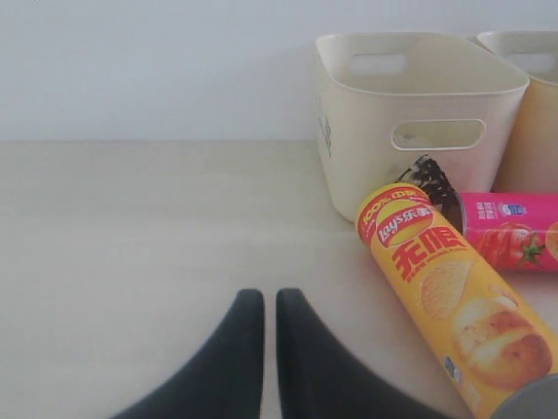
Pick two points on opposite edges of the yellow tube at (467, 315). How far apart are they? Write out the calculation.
Real size ≈ 6.4 cm
Endpoints: (428, 342), (510, 287)
Apparent size = sqrt((510 - 428)^2 + (342 - 287)^2) = 99 px
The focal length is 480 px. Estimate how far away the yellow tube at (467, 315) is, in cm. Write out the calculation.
Distance from the camera = focal length * real size / apparent size = 480 * 6.4 / 99 = 31.0 cm
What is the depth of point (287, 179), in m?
0.602
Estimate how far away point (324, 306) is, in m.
0.405
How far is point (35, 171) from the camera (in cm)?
62.6
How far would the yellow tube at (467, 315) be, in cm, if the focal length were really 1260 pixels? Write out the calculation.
Distance from the camera = focal length * real size / apparent size = 1260 * 6.4 / 99 = 81.5 cm
